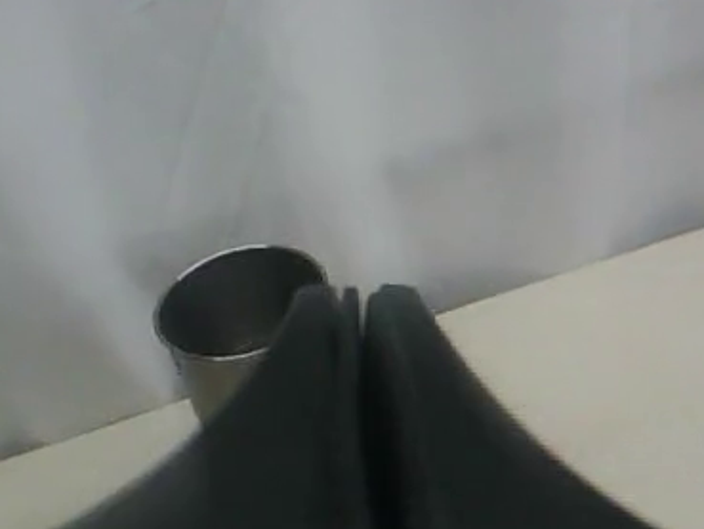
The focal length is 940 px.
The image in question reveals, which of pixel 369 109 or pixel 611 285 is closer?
pixel 369 109

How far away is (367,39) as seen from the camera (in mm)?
548

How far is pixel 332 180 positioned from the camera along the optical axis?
0.60m

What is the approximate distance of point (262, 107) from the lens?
55.3 cm

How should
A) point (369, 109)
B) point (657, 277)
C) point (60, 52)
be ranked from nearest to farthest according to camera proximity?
1. point (60, 52)
2. point (369, 109)
3. point (657, 277)

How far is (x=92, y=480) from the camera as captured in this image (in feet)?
2.02

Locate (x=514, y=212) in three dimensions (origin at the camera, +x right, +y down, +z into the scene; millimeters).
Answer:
(113, -36, 654)

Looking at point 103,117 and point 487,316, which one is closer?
point 103,117

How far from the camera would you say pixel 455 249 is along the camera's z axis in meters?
0.66

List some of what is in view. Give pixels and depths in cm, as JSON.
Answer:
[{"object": "tumbler", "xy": [226, 321], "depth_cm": 52.4}]

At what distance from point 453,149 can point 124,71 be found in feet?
0.71

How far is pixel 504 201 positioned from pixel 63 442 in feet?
1.09

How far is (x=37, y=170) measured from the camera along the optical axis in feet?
1.73

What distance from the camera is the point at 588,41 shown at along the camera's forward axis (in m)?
0.59

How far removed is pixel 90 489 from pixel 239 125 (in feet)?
0.80

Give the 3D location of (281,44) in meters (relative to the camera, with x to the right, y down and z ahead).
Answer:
(-0.041, -0.127, 0.534)

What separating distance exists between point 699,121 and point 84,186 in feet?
1.38

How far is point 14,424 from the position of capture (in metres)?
0.61
